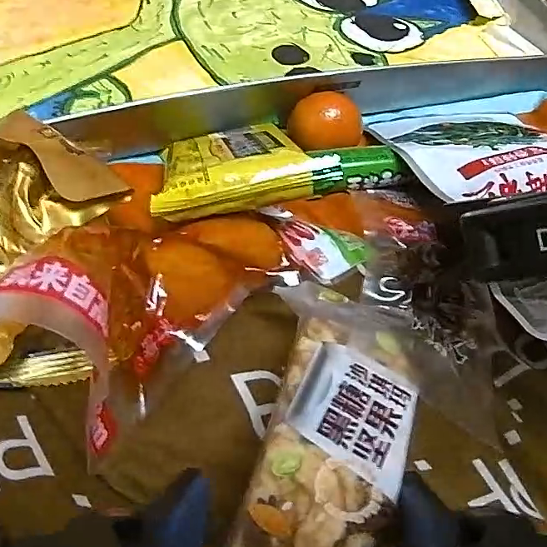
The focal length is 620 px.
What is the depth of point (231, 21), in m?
0.318
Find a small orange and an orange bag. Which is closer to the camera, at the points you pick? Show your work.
Small orange: pixel (324, 119), depth ≈ 25.9 cm
Orange bag: pixel (147, 292), depth ≈ 17.4 cm
Compare the depths: 17.4 < 25.9
Closer to the camera: orange bag
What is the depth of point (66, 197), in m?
0.188
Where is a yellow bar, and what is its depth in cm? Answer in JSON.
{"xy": [239, 171], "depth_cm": 18.8}
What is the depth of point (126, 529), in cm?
9.8
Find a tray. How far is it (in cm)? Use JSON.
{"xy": [464, 80], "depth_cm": 29.4}
